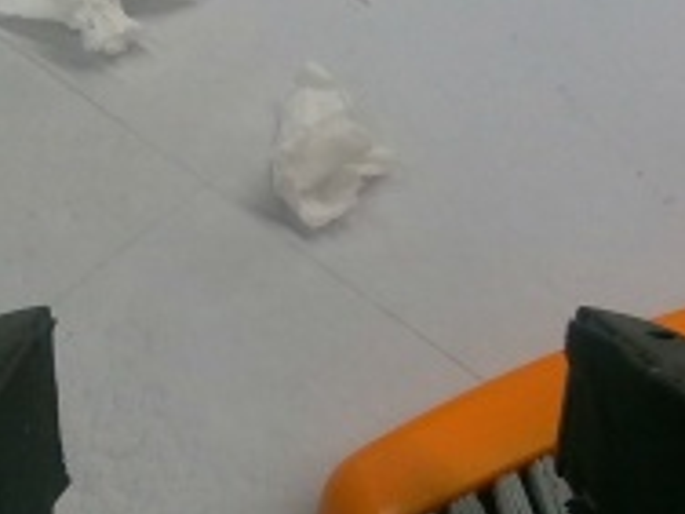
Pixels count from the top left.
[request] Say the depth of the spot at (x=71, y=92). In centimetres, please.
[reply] Looks like 19.8 centimetres.
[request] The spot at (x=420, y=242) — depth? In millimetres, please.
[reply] Approximately 180 millimetres.
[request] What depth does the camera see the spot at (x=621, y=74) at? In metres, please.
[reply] Its depth is about 0.222 metres.
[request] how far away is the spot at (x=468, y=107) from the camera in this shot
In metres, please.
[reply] The spot at (x=468, y=107) sits about 0.209 metres away.
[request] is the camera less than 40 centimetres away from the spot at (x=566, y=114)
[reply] yes
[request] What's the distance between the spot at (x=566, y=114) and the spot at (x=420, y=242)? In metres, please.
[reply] Somewhere around 0.058 metres.
